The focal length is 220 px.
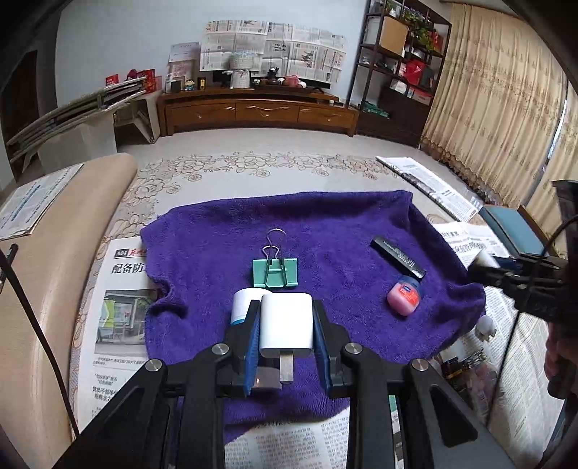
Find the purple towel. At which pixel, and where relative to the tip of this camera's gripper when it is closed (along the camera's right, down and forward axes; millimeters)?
(325, 231), offset (49, -59, 139)

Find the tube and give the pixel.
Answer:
(242,305)

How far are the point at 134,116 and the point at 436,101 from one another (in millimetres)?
3160

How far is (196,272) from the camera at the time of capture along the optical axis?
202mm

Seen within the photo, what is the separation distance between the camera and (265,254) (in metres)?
0.23

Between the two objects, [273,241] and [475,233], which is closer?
[273,241]

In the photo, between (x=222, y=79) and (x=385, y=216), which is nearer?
(x=385, y=216)

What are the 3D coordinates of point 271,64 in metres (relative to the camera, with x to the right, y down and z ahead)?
(-0.126, -1.633, 1.430)

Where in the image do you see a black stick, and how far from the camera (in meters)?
[399, 256], 0.240 meters

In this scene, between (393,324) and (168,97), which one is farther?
(168,97)

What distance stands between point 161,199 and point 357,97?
99.67 inches

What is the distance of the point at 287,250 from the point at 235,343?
0.542 ft

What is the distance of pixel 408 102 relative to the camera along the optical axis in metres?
1.80

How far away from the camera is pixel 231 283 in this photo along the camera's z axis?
0.20 m

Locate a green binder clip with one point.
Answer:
[276,272]

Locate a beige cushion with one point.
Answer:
(43,271)

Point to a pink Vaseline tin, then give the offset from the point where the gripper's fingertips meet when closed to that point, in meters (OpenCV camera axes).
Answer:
(404, 294), offset (0.118, 0.008, 0.064)

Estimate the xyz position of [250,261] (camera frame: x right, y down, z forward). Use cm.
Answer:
(-3.5, 1.0, 22.3)

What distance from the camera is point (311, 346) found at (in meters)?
0.09

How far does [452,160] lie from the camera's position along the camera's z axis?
1863 mm

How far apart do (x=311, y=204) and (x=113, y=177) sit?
1.025 ft

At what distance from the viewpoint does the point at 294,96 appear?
1.64 metres

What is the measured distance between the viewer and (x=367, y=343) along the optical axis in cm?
17.7
